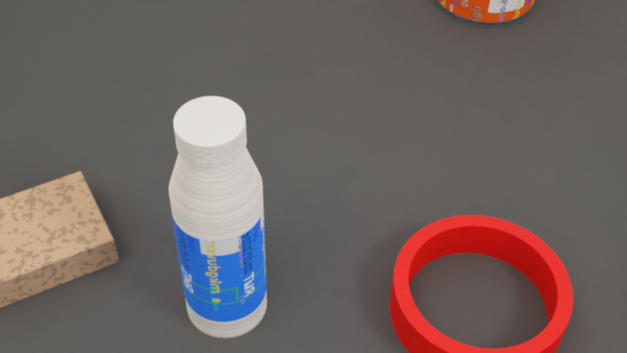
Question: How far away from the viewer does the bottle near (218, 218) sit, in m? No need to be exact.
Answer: 0.39 m

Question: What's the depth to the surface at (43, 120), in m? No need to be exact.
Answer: 0.56 m

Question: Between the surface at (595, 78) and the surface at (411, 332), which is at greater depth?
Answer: the surface at (595, 78)

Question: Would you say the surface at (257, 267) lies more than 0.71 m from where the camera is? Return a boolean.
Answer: false

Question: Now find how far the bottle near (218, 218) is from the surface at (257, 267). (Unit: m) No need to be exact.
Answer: 0.05 m

